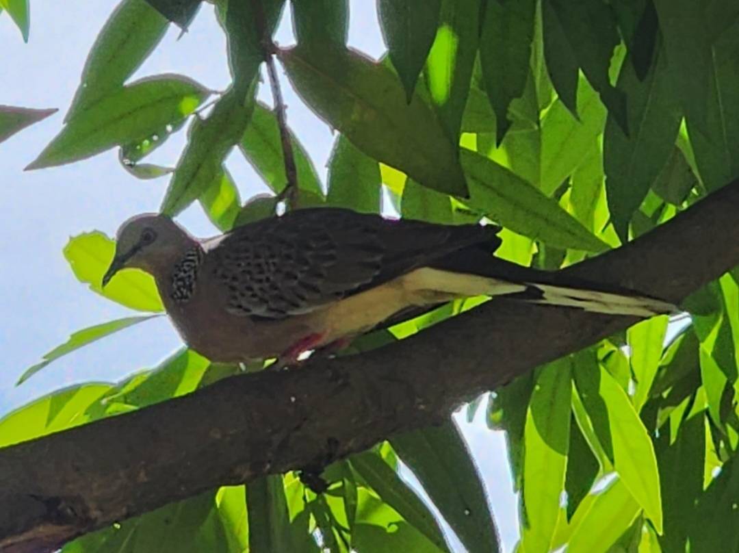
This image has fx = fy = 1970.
When you look at this photo, can you tell me which of the two, the spotted dove or the dark green leaf near column 640, row 142, is positioned farther away from the camera that took it?
Seen from the camera, of the spotted dove and the dark green leaf near column 640, row 142 the further one is the spotted dove.

please estimate depth for the spot at pixel column 170, row 431
The spot at pixel column 170, row 431 lies at roughly 0.827 m from the camera.

What's the z-distance of the spot at pixel column 646, row 131 from the camera?
Seen from the camera, the spot at pixel column 646, row 131 lies at a depth of 0.879 m.

How far does the camera sit from the spot at pixel column 380, row 78?
The photo places the spot at pixel column 380, row 78 at a depth of 0.878 m.

Tell me how far into the scene the spot at pixel column 389, row 118 sits, measured from the camera.
The spot at pixel column 389, row 118 sits 0.866 m from the camera.

In three-dimensional space, how far apart are the spot at pixel column 389, row 118 and the spot at pixel column 380, row 78?
From the spot at pixel column 389, row 118 to the spot at pixel column 380, row 78 it is 0.023 m.

how far apart the dark green leaf near column 640, row 142 and the spotted dove near column 333, row 278
A string stretched from the dark green leaf near column 640, row 142 to the spotted dove near column 333, row 278 would measure 0.243 m.

